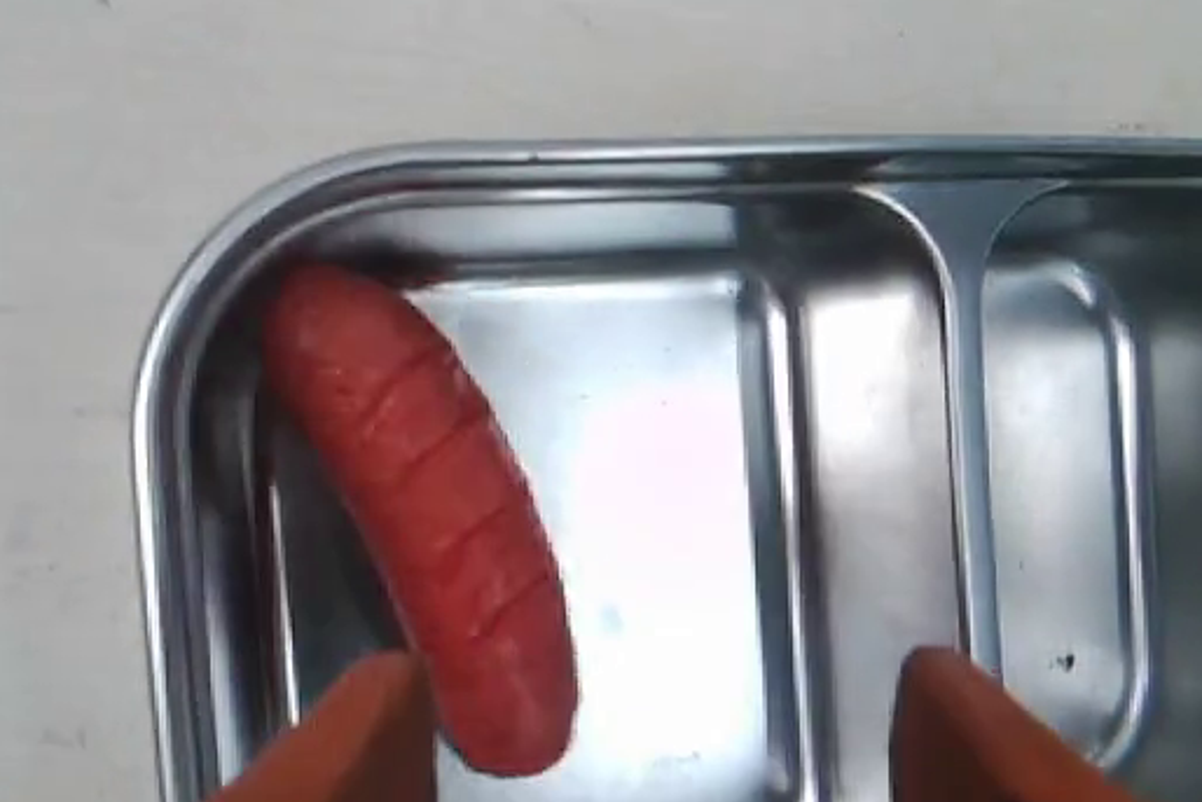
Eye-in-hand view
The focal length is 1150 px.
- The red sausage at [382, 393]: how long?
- 0.087 meters
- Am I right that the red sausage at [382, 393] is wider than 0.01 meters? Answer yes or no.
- yes
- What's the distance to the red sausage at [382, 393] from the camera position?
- 0.181 meters
